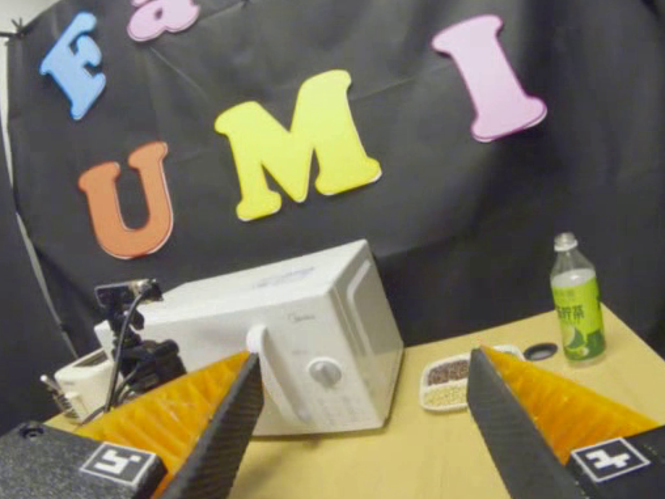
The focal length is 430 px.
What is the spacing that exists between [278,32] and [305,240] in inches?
22.55

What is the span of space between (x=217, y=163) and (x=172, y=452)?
0.960m

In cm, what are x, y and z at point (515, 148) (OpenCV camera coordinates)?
(37.1, -22.3, 77.1)

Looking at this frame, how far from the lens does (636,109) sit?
0.661 m

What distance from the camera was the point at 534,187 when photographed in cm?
77.5

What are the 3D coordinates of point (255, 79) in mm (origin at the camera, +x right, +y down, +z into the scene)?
(-189, -456, 918)

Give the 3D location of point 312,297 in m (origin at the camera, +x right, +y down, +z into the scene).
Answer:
(-0.024, 0.064, 0.484)

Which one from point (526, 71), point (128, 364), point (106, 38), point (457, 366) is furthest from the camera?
point (106, 38)

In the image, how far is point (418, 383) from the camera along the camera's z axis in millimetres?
630

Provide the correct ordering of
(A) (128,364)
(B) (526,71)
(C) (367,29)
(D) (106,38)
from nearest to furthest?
(A) (128,364)
(B) (526,71)
(C) (367,29)
(D) (106,38)

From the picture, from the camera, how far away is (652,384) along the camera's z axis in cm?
37.9

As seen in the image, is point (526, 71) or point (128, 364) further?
point (526, 71)

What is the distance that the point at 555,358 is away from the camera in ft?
1.816

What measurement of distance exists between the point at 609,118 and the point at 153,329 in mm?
942

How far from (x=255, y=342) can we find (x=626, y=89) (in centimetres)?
87.5

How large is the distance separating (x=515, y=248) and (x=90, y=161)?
1.097 meters

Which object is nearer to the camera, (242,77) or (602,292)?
(602,292)

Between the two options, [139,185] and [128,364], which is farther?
[139,185]

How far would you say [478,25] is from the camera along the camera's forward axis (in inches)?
29.18

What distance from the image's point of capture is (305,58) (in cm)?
88.0

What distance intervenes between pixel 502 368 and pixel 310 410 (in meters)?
0.450

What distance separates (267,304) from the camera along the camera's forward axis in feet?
1.650

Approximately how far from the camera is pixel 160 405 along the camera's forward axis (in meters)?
0.113
